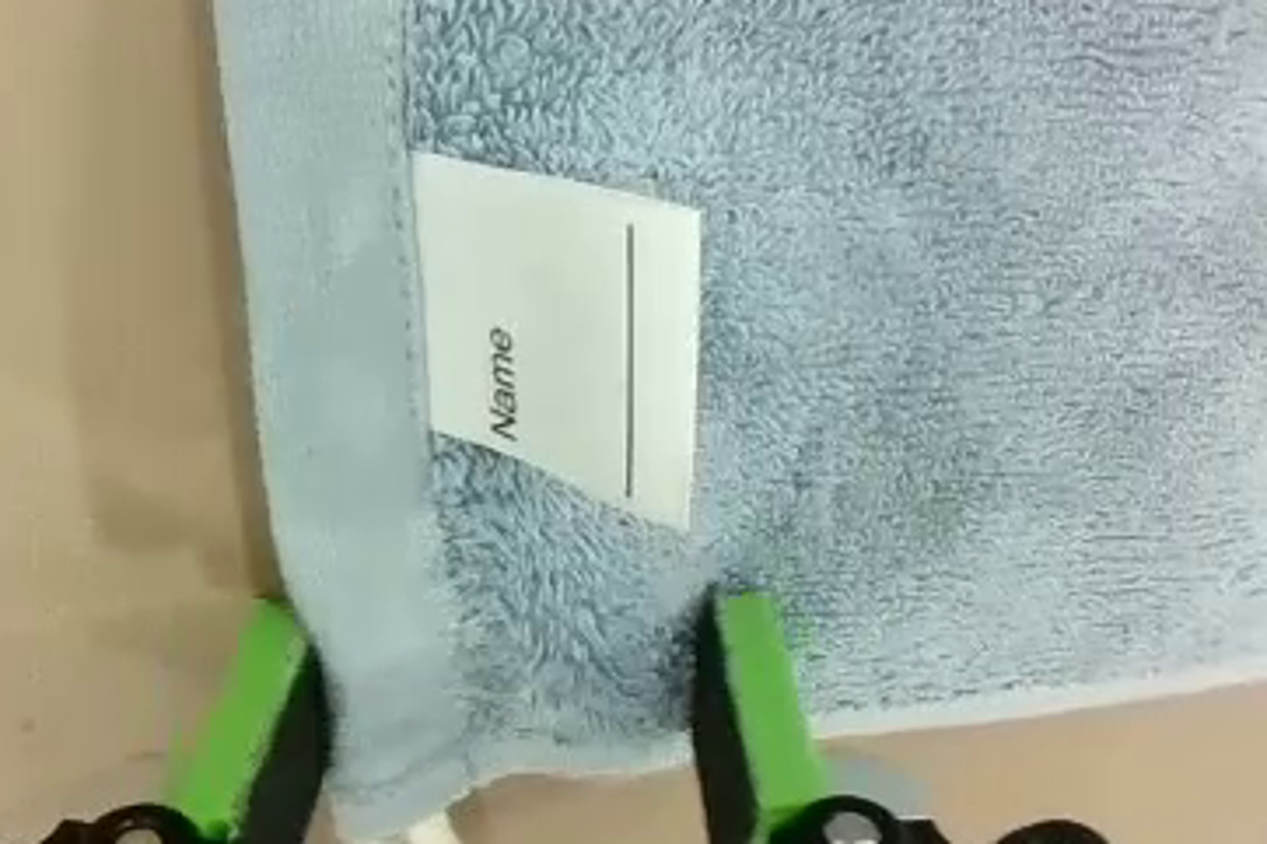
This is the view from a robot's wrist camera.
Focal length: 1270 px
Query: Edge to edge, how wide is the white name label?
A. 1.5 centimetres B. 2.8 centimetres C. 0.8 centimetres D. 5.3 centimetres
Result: B
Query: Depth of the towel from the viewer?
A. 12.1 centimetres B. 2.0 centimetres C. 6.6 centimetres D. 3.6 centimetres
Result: A
